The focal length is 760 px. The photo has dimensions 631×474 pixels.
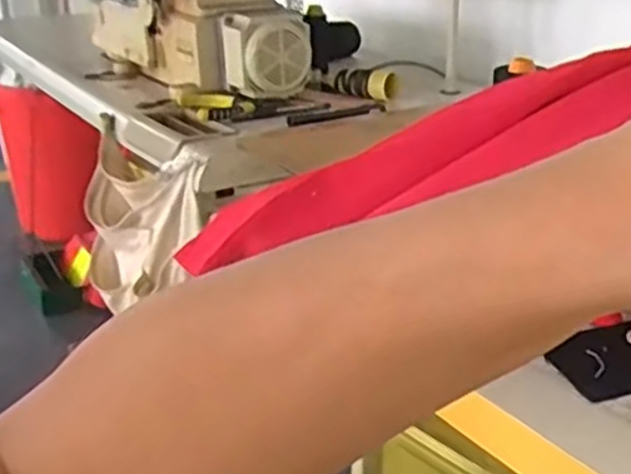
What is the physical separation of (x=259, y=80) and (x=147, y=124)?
0.155m

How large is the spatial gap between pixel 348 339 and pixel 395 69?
36.87 inches

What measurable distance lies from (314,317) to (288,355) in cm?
1.2

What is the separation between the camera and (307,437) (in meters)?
0.206

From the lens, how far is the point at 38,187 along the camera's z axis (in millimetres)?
2294

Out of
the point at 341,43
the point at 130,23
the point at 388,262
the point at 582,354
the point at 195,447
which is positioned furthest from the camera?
the point at 341,43

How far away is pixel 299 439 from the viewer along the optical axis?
0.206 meters

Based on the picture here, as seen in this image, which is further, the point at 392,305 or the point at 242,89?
the point at 242,89

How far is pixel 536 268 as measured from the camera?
0.495 ft

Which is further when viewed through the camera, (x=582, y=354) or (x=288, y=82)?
(x=288, y=82)

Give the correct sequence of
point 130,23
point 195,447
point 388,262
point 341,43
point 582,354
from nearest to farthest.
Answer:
point 388,262
point 195,447
point 582,354
point 130,23
point 341,43

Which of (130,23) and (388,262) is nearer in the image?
(388,262)

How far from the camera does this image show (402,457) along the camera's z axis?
1.139 m

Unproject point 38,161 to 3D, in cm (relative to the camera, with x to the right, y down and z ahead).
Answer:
(-75.8, -20.9, 220.8)

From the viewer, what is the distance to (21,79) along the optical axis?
2217mm

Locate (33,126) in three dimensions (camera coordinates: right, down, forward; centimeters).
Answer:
(-74.4, -29.5, 213.0)

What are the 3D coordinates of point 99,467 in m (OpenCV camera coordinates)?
(-0.058, 0.063, 0.216)

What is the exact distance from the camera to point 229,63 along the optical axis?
3.436 ft

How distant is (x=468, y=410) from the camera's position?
14.63 inches

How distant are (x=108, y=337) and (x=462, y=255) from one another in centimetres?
11.9

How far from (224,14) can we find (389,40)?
0.506 m

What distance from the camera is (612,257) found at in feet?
0.469

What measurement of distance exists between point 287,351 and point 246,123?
778 mm
